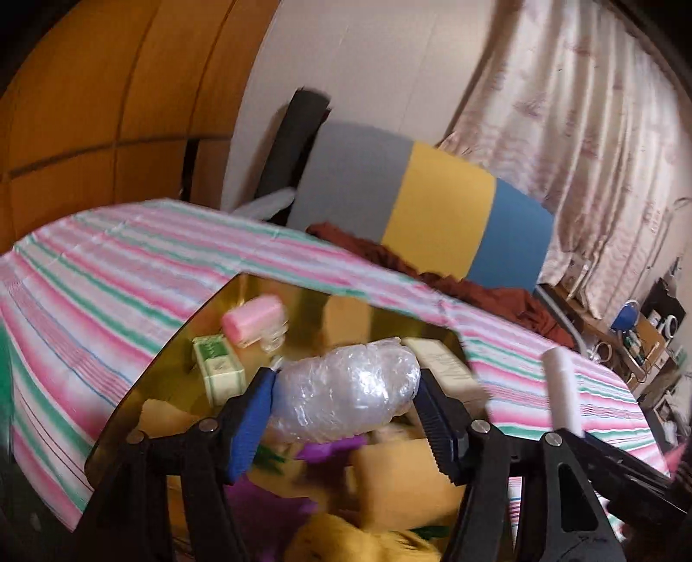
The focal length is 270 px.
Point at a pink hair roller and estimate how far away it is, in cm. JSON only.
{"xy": [260, 319], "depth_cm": 26.9}
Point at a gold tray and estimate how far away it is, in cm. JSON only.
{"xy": [171, 379], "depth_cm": 17.9}
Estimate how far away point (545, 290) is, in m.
1.12
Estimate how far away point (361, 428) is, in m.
0.10
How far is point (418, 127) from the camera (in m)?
1.02
